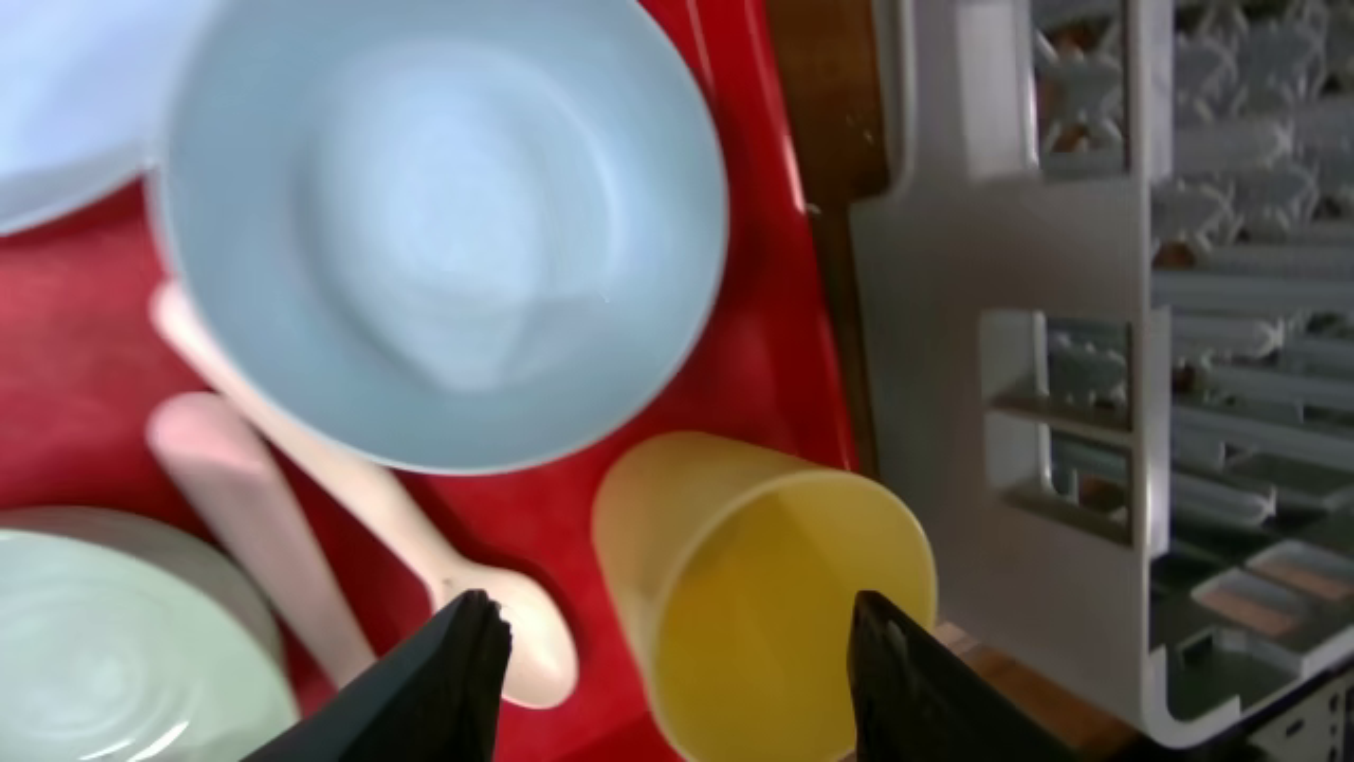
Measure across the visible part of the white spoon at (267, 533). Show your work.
Actual size ≈ 2.0 cm
Endpoints: (237, 557), (299, 510)
Apparent size = √((299 - 237)² + (557 - 510)²) = 78 px
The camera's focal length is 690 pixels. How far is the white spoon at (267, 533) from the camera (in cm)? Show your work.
Distance = focal length · actual size / apparent size = 690 · 2.0 / 78 = 17.7 cm
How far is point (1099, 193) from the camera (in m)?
0.160
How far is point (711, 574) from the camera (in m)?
0.207
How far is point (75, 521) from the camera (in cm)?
16.5
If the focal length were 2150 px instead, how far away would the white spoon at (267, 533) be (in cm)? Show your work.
Distance = focal length · actual size / apparent size = 2150 · 2.0 / 78 = 55.1 cm
